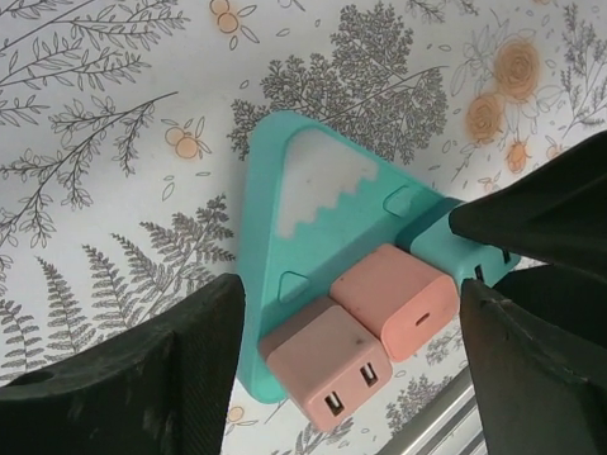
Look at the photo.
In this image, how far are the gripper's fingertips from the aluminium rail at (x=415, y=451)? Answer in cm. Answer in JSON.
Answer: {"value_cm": 22.6}
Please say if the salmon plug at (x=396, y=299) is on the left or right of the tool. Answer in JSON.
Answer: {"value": "right"}
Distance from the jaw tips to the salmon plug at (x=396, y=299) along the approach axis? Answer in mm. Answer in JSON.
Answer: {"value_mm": 30}
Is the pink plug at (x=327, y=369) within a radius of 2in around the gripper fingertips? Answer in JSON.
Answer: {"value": false}
